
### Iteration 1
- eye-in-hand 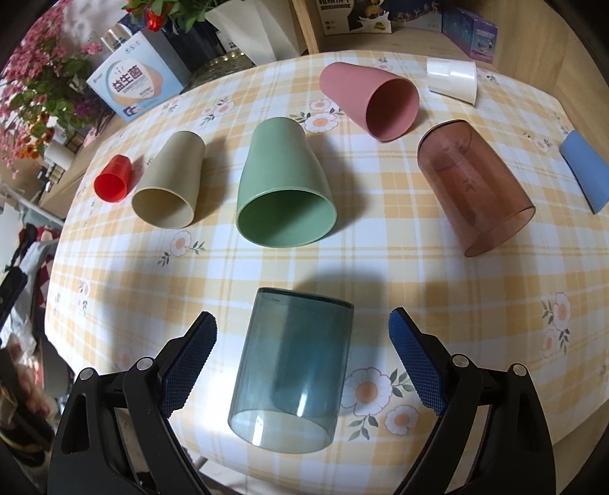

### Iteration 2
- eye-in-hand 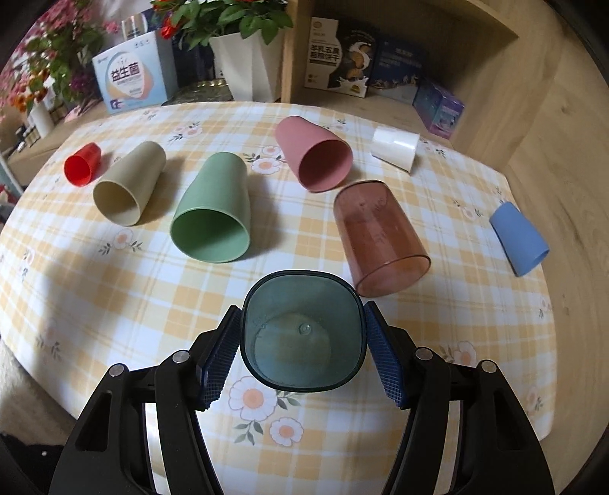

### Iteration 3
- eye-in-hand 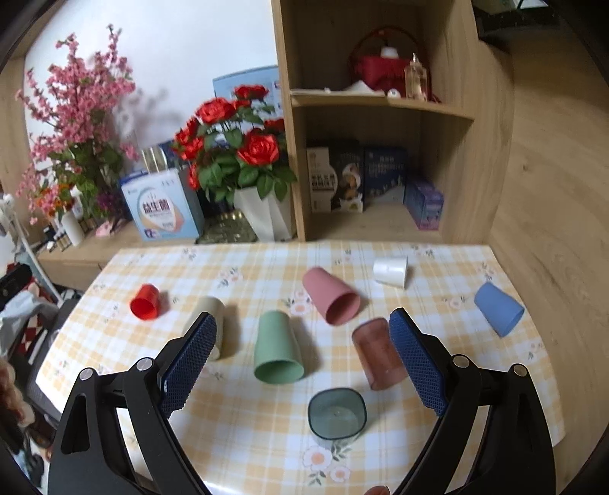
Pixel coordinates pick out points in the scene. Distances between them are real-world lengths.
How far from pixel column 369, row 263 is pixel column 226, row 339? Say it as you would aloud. thirty-five centimetres
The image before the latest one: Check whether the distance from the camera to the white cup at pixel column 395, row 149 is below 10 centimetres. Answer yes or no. no
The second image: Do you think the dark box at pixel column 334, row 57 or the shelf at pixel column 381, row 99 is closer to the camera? the dark box
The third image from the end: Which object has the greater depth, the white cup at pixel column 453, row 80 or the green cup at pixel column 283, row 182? the white cup
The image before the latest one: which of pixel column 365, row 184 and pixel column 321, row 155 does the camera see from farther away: pixel column 321, row 155
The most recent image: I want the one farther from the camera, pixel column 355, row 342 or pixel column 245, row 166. pixel column 245, row 166
